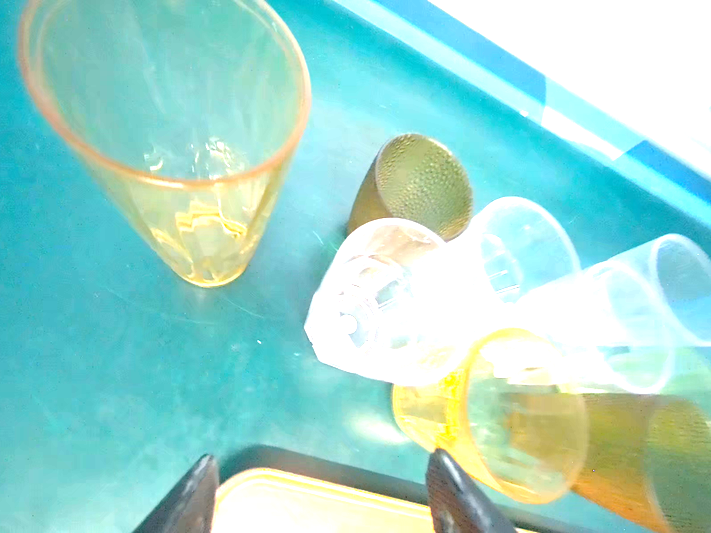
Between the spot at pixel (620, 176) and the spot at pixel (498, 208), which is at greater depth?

The spot at pixel (620, 176).

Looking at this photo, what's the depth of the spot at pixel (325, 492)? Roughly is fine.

Roughly 7 inches.

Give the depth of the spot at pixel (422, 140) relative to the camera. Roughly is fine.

Roughly 9 inches.

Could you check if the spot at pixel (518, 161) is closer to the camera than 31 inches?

Yes.

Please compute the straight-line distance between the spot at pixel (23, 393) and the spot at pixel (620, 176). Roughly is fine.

Roughly 25 inches.

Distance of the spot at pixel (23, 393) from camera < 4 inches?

No.

